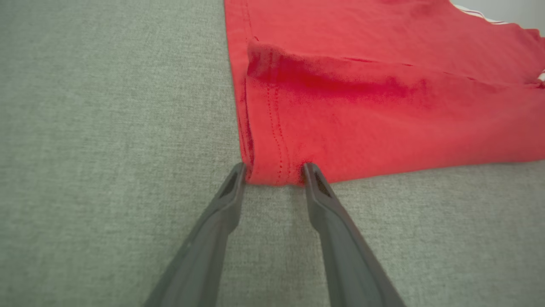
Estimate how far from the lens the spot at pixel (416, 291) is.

3.6 inches

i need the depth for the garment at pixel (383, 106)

5.1 inches

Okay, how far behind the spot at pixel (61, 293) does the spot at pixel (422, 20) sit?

5.1 inches

